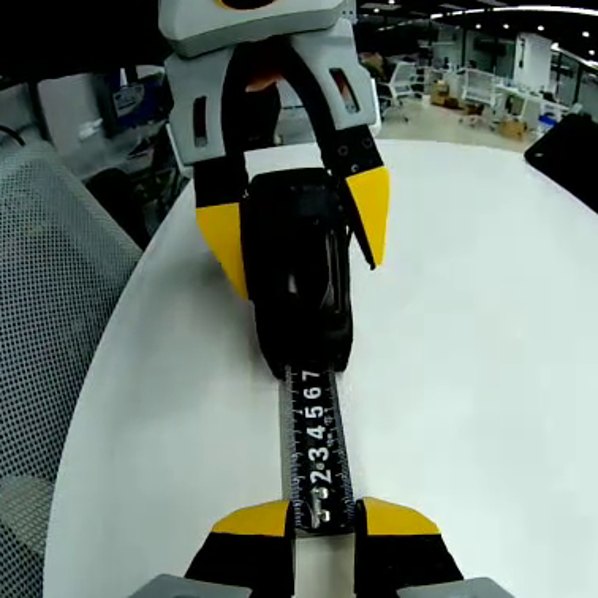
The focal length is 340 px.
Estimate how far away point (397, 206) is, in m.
0.289
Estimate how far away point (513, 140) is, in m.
2.772
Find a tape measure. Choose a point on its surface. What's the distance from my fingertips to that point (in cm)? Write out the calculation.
Where the fingertips would meet: pixel (335, 488), depth ≈ 12.5 cm
Tape measure: pixel (310, 407), depth ≈ 14.3 cm
Ahead = object depth − fingertip depth = 14.3 − 12.5 = 1.8 cm
Right of the fingertips ≈ -1.0 cm
Down from the fingertips ≈ -3.1 cm
Distance = √(ahead² + right² + down²) = √(1.8² + (-1.0)² + (-3.1)²) = 3.7 cm
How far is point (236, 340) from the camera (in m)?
0.186
